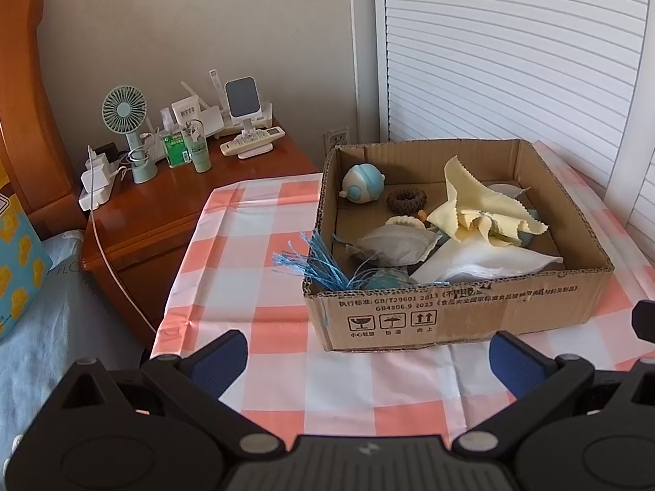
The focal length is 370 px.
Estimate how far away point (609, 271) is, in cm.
26.0
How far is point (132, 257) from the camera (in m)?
0.559
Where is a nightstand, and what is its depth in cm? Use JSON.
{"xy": [173, 205], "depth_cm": 61.3}
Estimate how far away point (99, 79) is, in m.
0.662
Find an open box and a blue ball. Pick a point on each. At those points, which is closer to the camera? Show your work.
Open box: at (452, 309), depth ≈ 28.0 cm
Blue ball: at (370, 180), depth ≈ 42.7 cm
Comparison: 28.0 < 42.7
Answer: open box
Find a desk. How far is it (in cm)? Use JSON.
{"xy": [253, 259], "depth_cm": 41.1}
